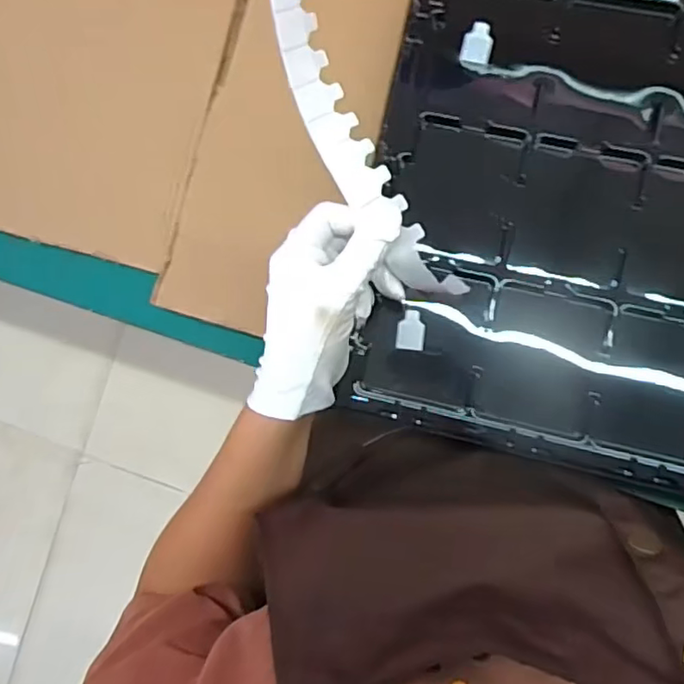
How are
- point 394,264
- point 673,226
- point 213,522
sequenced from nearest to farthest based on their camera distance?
point 394,264
point 213,522
point 673,226

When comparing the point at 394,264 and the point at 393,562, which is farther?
the point at 394,264

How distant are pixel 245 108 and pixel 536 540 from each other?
1.452ft

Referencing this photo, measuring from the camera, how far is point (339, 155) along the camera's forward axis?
0.36 meters

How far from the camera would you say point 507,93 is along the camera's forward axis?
45.0 centimetres

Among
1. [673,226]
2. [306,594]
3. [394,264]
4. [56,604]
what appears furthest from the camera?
[56,604]

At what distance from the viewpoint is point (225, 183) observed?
558 mm

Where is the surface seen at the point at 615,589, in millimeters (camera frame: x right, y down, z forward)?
(139, 125, 303)

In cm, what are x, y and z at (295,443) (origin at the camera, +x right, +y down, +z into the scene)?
(-3.2, 6.8, 40.4)

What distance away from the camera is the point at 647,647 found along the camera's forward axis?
0.901 feet

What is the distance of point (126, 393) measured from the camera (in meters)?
1.35

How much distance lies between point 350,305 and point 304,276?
3.3 cm

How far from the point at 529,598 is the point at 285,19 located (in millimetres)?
342

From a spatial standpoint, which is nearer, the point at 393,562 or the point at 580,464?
the point at 393,562

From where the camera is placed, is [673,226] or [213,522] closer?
[213,522]

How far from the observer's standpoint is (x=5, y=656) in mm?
1276

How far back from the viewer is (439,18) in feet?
1.43

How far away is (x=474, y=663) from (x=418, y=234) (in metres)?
0.23

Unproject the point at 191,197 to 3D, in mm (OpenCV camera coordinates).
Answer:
(-137, -132, 546)

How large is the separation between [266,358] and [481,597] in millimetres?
188

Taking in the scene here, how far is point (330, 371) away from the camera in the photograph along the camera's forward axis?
1.234ft

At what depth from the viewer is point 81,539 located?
1.35 metres

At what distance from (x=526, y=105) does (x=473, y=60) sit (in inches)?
2.03
